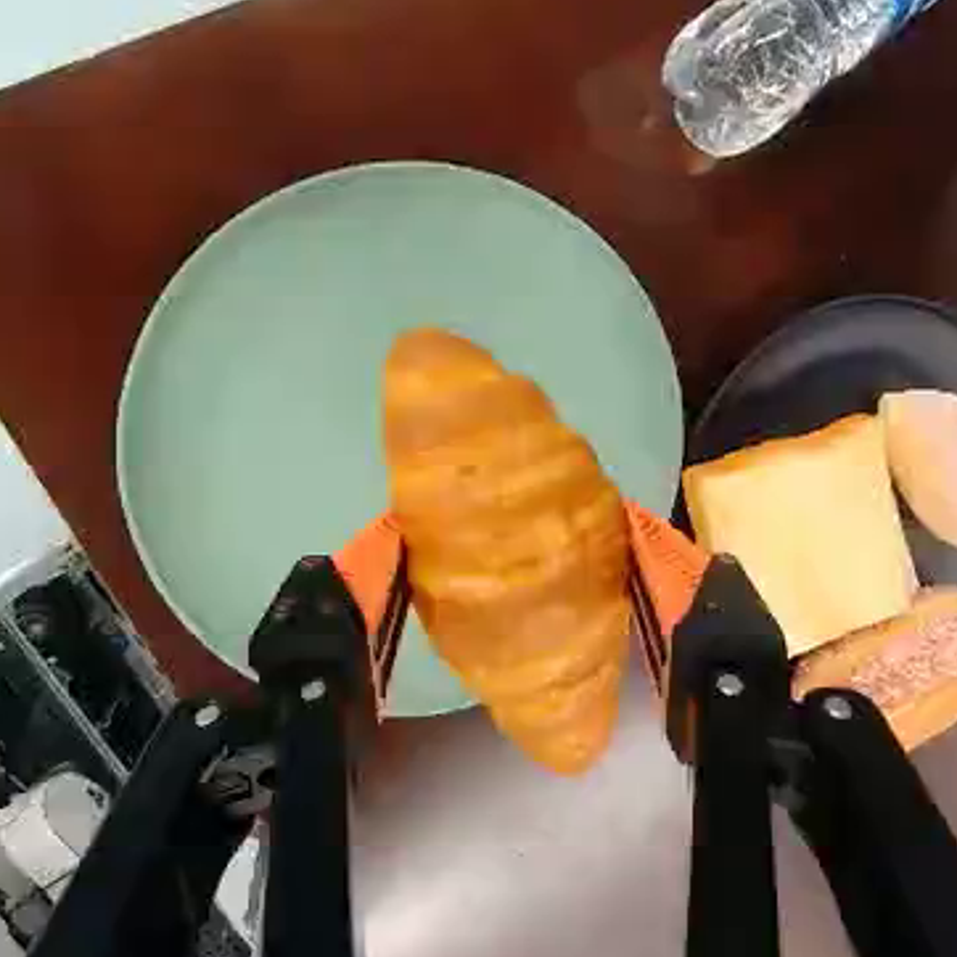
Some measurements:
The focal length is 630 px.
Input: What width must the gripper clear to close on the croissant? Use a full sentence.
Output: To grasp the croissant, the gripper must open about 5.9 cm.
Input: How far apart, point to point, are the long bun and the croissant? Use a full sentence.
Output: distance from the long bun to the croissant is roughly 28.9 cm
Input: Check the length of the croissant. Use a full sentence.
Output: The maximum extent of the croissant is roughly 12.7 cm.
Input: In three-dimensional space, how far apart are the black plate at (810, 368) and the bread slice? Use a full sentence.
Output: The direct distance between the black plate at (810, 368) and the bread slice works out to 9.5 cm.
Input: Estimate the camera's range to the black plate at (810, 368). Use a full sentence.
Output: The distance from the camera to the black plate at (810, 368) is 35.5 cm.
